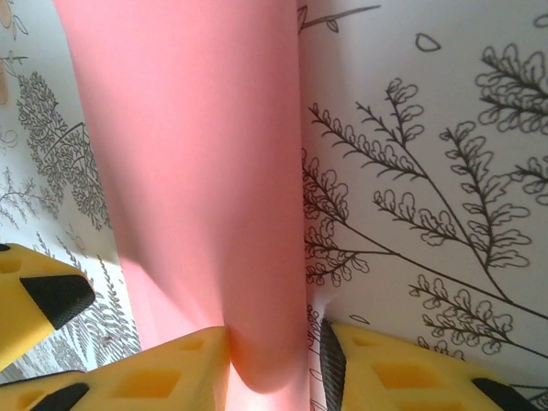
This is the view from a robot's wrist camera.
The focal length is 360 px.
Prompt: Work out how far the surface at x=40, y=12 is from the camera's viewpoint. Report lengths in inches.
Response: 4.9 inches from the camera.

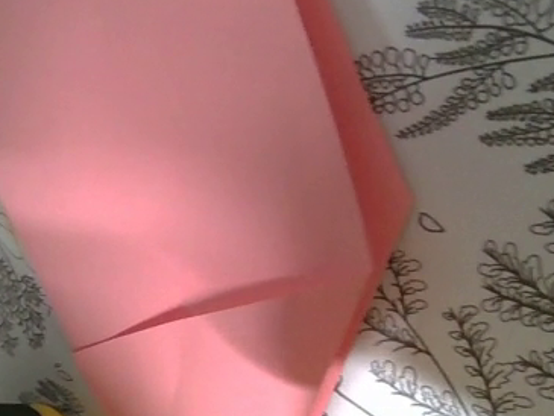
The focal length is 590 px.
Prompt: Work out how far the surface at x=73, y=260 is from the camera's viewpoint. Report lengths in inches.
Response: 5.6 inches from the camera.

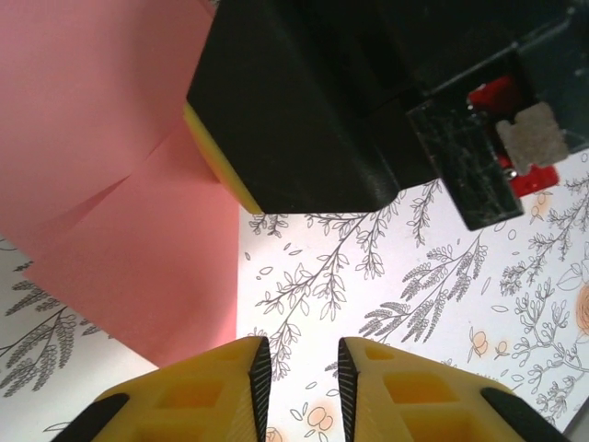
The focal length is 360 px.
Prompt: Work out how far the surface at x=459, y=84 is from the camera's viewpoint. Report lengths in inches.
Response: 2.0 inches from the camera.

